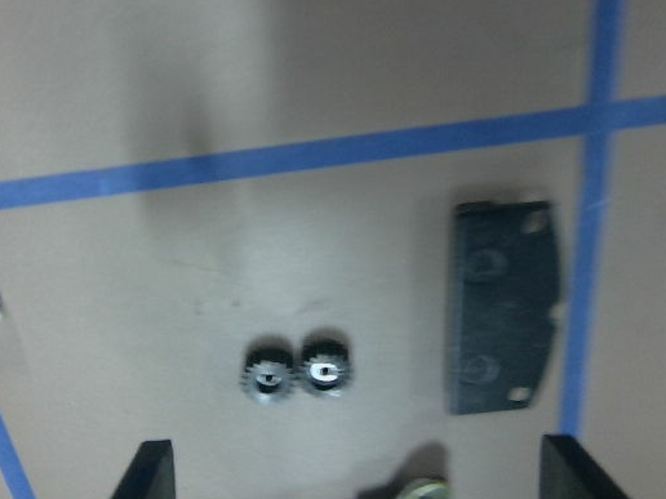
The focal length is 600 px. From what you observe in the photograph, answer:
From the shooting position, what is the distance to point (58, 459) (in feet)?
0.833

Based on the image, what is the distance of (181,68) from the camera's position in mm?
191

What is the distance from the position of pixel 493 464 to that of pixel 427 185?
0.452 ft

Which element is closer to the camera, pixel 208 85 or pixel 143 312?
pixel 208 85

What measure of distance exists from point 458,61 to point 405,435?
156 mm

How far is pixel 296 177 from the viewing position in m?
0.209

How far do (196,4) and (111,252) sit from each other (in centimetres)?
9.2

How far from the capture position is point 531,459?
0.894 feet

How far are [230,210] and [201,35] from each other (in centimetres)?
6.0

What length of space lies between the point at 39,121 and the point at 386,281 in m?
0.135

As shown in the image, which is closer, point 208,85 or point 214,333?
point 208,85

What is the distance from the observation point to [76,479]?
0.850ft

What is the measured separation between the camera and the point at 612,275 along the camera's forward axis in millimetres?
235

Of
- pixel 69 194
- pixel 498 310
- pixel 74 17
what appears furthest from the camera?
pixel 498 310

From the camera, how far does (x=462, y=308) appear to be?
0.740 feet

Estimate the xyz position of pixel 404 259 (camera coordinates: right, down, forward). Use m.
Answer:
(0.027, 0.004, 0.226)

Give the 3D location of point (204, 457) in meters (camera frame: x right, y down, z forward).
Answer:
(-0.056, 0.090, 0.259)

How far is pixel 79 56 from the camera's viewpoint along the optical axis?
18.7 centimetres

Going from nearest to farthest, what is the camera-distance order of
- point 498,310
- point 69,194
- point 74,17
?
point 74,17 < point 69,194 < point 498,310

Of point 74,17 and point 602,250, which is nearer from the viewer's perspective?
point 74,17

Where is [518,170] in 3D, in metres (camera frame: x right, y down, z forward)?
(0.065, -0.028, 0.214)

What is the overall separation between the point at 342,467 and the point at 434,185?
134 millimetres

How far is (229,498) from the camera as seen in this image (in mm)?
270
